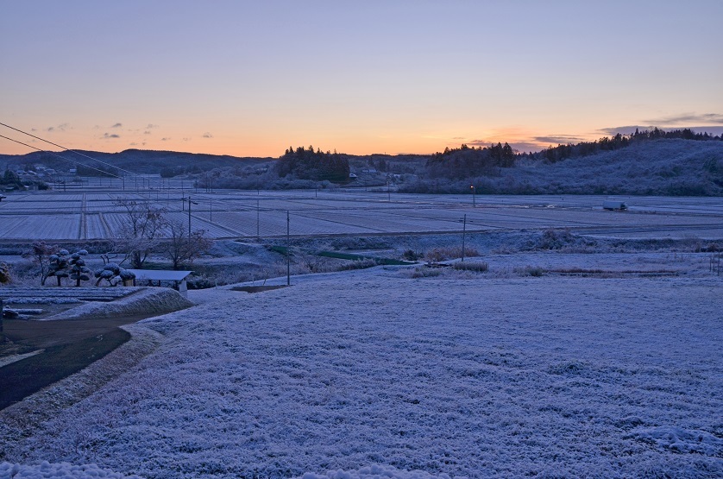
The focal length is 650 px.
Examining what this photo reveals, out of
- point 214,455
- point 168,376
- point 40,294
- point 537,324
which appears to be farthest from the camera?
point 40,294

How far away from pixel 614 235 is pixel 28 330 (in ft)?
138

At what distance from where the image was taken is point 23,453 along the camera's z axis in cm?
668

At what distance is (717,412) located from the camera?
25.7 feet

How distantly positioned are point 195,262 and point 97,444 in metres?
28.2

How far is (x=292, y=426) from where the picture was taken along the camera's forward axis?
7.46 meters

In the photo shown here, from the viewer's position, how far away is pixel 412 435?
724 centimetres

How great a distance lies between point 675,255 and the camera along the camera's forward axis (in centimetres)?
3084

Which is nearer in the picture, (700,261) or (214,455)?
(214,455)

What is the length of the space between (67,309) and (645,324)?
490 inches

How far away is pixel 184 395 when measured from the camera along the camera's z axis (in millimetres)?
8461

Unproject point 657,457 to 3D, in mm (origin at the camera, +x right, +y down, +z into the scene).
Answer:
(2995, 2206, 6543)

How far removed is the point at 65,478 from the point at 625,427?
5932 mm

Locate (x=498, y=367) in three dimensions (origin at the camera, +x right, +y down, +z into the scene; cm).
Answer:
(211, 197, 1000)

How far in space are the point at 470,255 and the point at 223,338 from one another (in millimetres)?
24892

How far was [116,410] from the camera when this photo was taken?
25.9 feet

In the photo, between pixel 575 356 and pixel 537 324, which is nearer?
pixel 575 356

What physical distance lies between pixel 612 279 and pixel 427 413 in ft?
52.1

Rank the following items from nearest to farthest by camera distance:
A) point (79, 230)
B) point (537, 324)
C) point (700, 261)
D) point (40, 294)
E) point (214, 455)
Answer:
point (214, 455) < point (537, 324) < point (40, 294) < point (700, 261) < point (79, 230)

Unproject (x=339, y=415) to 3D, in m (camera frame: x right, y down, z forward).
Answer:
(-0.27, 2.12, 7.80)

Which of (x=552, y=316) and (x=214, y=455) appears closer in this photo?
(x=214, y=455)

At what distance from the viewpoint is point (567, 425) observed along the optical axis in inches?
295

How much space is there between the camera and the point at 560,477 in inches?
243
